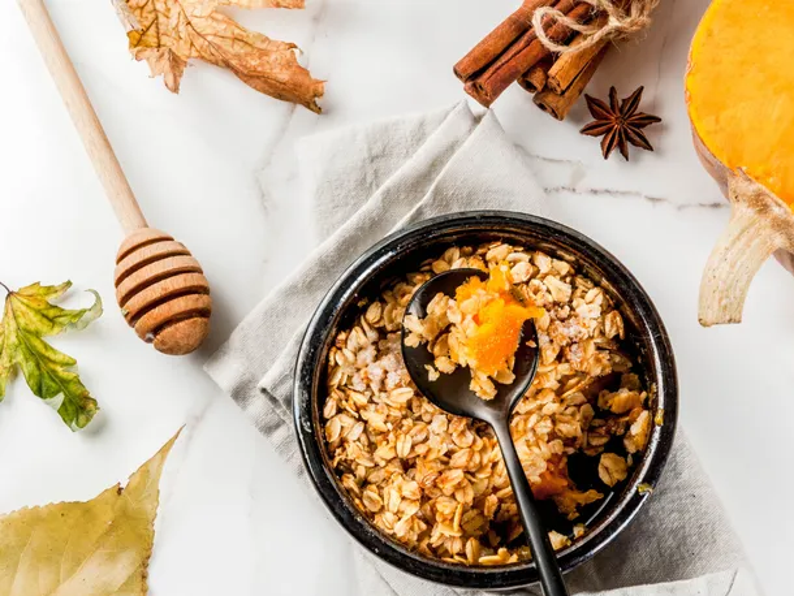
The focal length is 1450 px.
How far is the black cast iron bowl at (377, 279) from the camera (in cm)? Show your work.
Edges: (292, 399), (677, 399)
Physical size ≈ 13.3 cm
Size in the image = 677 − 292 = 385 px
Distance = focal length × physical size ÷ size in the image = 1450 × 13.3 ÷ 385 = 50.1 cm
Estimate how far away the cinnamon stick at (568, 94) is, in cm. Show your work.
Edges: (607, 42), (558, 120)
Physical size ≈ 3.5 cm
Size in the image = √((607 − 558)² + (120 − 42)²) = 92 px
Distance = focal length × physical size ÷ size in the image = 1450 × 3.5 ÷ 92 = 55.2 cm
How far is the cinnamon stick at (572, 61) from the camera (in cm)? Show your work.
Edges: (604, 41), (559, 93)
Physical size ≈ 2.5 cm
Size in the image = √((604 − 559)² + (93 − 41)²) = 69 px
Distance = focal length × physical size ÷ size in the image = 1450 × 2.5 ÷ 69 = 52.5 cm
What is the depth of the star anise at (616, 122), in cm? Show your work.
Edges: (586, 123), (660, 122)
Physical size ≈ 2.8 cm
Size in the image = √((660 − 586)² + (123 − 122)²) = 74 px
Distance = focal length × physical size ÷ size in the image = 1450 × 2.8 ÷ 74 = 54.9 cm
